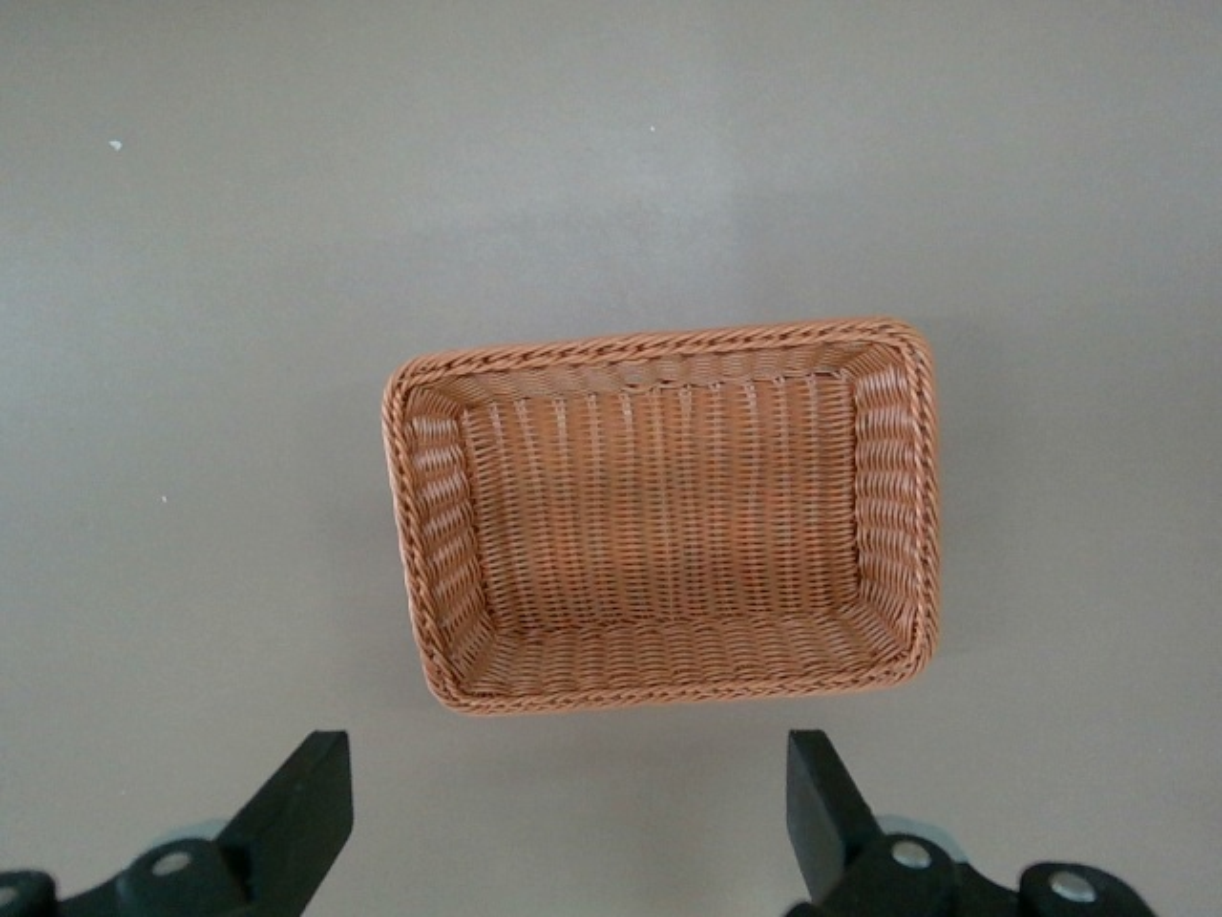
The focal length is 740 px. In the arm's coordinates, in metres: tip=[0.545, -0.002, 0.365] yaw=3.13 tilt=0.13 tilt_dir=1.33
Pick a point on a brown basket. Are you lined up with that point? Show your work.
Brown basket: at (646, 516)
Going straight down, the gripper lands at: (617, 444)
Offset right in the image ≈ 0.020 m
Offset up in the image ≈ -0.053 m
Image right, in the arm's axes = (cos(yaw), sin(yaw)) = (cos(3.13), sin(3.13)) = (-1.000, 0.012)
Image up, in the arm's axes = (-sin(yaw), cos(yaw)) = (-0.012, -1.000)
Move = offset right · image right + offset up · image up = 0.020 · (-1.000, 0.012) + (-0.053) · (-0.012, -1.000) = (-0.019, 0.053) m
Goal = tip + move = (0.545, -0.002) + (-0.019, 0.053) = (0.526, 0.051) m
Distance to move = √((-0.019)² + 0.053²) = 0.056 m
Lined up (within 0.02 m)? 0.056 ≥ 0.02, so no
